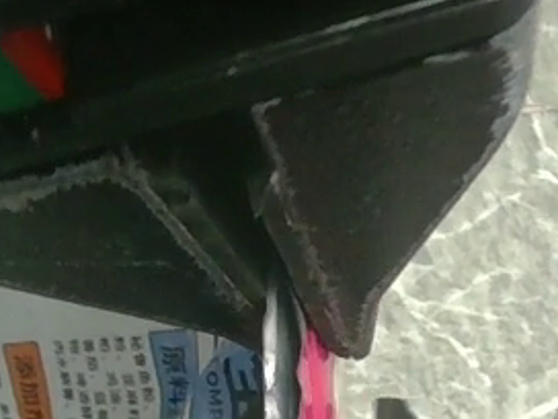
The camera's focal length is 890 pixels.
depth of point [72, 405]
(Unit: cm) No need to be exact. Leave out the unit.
20
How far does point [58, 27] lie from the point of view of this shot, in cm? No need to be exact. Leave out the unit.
6
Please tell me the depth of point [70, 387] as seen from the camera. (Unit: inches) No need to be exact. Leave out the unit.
8
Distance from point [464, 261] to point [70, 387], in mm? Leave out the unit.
342
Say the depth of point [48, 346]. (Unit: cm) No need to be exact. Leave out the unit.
21
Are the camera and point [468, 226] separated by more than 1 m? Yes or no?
no
